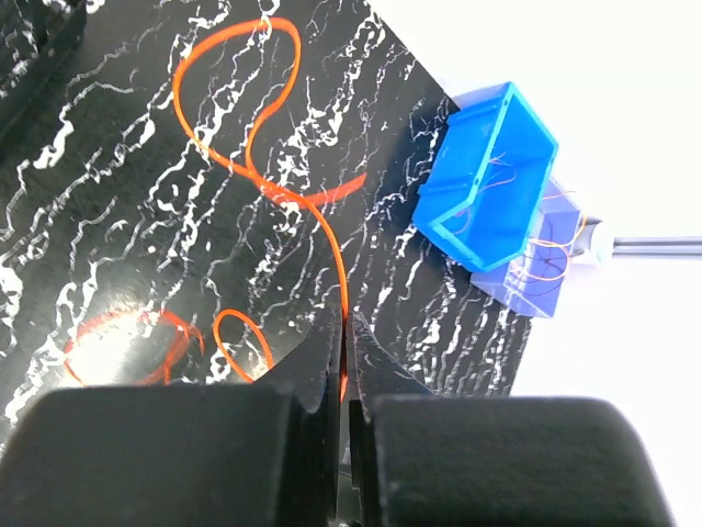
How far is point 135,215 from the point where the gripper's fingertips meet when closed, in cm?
36.9

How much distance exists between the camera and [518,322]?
0.834 metres

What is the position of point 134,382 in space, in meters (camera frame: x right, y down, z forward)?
(-0.226, 0.119, 0.440)

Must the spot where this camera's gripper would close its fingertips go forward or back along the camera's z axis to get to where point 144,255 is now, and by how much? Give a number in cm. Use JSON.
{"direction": "forward", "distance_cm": 29.3}

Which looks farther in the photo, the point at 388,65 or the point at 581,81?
the point at 388,65

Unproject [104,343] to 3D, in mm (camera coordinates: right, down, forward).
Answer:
(-247, 75, 423)

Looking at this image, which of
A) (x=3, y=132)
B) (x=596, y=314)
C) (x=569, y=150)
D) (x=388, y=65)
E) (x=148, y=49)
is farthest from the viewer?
(x=596, y=314)

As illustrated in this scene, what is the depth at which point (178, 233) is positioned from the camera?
1.511 feet

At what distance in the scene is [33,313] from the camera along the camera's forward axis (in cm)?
38.9

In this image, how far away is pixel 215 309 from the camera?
1.599 feet

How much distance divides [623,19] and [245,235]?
0.493m

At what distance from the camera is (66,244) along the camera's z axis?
0.401 metres

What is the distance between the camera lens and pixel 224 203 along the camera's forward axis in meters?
0.489

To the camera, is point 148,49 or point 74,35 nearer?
point 74,35

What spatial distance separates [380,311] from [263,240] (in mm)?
208

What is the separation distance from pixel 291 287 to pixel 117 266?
0.648 ft

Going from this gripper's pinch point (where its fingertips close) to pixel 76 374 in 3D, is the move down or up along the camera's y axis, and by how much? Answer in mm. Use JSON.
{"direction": "down", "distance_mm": 85}

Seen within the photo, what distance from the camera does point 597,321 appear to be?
2.713ft

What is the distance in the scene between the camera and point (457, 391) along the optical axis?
8.0 centimetres

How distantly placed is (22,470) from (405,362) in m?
0.076

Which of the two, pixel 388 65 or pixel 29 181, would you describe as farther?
pixel 388 65

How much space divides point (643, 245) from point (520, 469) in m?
0.961

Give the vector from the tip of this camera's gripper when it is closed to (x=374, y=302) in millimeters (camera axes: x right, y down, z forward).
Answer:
(34, 31, 473)

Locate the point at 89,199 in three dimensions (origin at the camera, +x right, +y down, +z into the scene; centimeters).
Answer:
(-25.6, -6.6, 41.1)

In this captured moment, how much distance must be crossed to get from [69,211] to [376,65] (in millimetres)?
438

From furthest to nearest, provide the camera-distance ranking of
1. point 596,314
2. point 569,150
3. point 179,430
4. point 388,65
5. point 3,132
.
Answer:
point 596,314
point 569,150
point 388,65
point 3,132
point 179,430

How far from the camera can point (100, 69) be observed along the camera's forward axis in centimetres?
41.3
